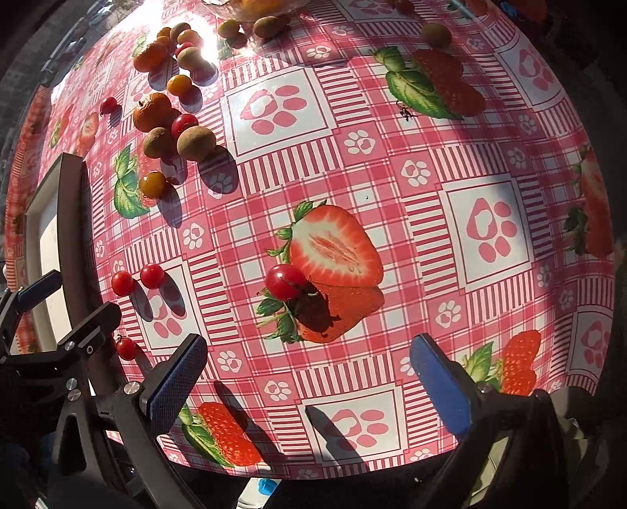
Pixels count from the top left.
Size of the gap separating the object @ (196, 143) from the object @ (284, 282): 3.5 inches
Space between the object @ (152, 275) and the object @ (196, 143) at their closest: 3.1 inches
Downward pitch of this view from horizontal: 83°
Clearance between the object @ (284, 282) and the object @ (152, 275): 3.3 inches
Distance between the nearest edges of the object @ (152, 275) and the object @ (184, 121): 3.7 inches
